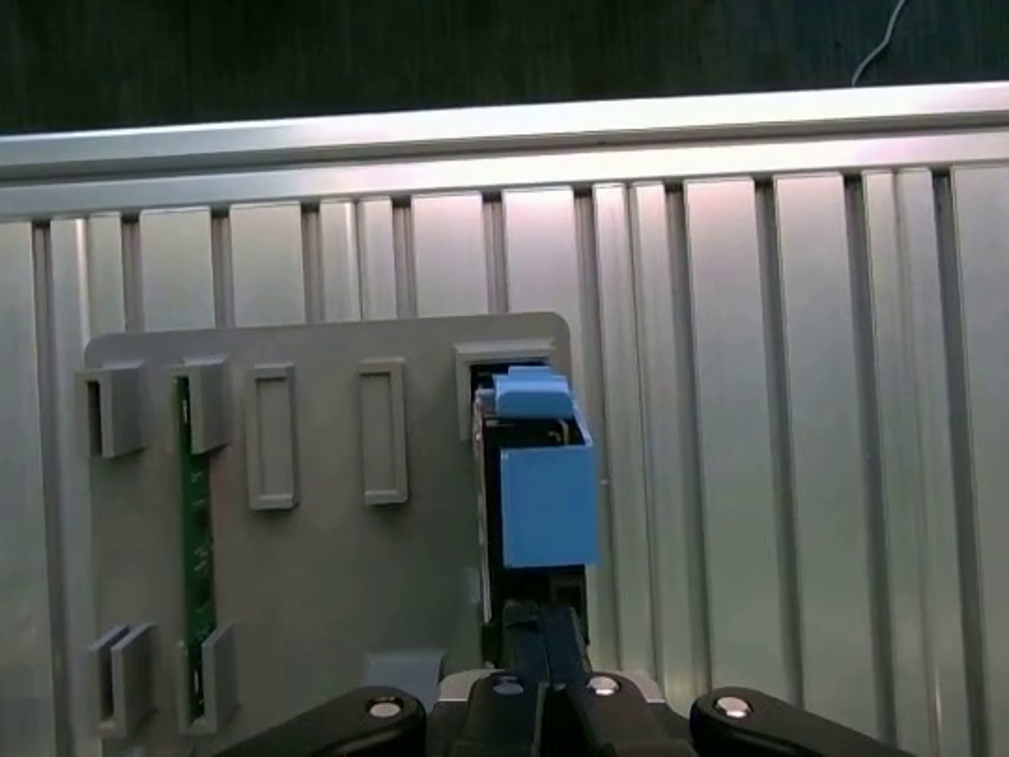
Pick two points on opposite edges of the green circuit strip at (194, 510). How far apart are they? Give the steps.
Physical span ≈ 12.5 cm
Endpoints: (189, 387), (203, 701)
Span in pixels = √((203 - 189)² + (701 - 387)²) = 314 px
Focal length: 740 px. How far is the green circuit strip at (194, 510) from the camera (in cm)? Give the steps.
Distance = focal length · physical span / span in pixels = 740 · 12.5 / 314 = 29.5 cm
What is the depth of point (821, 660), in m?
0.318
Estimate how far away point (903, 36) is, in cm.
113.0
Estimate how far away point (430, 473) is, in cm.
31.0
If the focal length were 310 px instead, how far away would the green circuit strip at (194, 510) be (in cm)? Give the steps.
Distance = focal length · physical span / span in pixels = 310 · 12.5 / 314 = 12.3 cm
